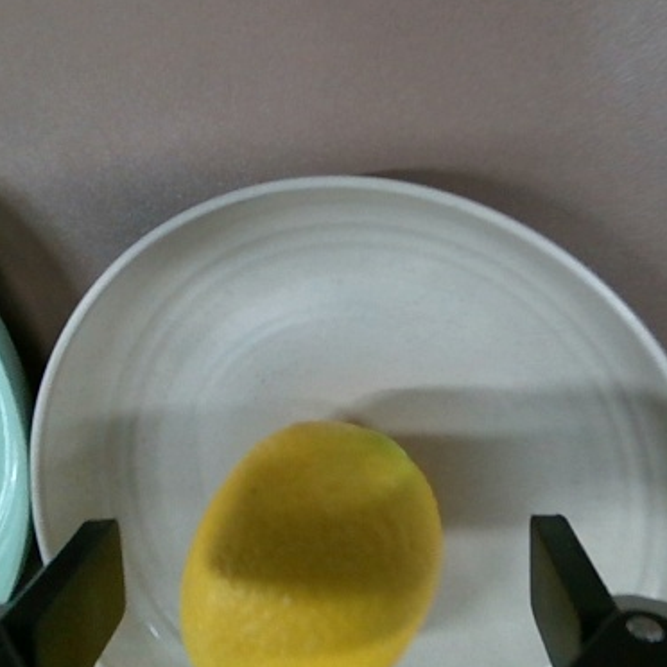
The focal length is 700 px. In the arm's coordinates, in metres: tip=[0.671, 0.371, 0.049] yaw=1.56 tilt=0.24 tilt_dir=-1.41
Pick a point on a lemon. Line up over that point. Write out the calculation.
Lemon: pixel (311, 571)
Going straight down, the gripper lands at: (328, 526)
Offset right in the image ≈ 0.000 m
Offset up in the image ≈ -0.004 m
Image right, in the arm's axes = (cos(yaw), sin(yaw)) = (cos(1.56), sin(1.56)) = (0.011, 1.000)
Image up, in the arm's axes = (-sin(yaw), cos(yaw)) = (-1.000, 0.011)
Move = offset right · image right + offset up · image up = 0.000 · (0.011, 1.000) + (-0.004) · (-1.000, 0.011) = (0.004, 0.000) m
Target = tip + move = (0.671, 0.371) + (0.004, 0.000) = (0.675, 0.371) m
Distance to move = √(0.004² + 0.000²) = 0.004 m
Lined up before the move (within 0.02 m)? 0.004 < 0.02, so yes
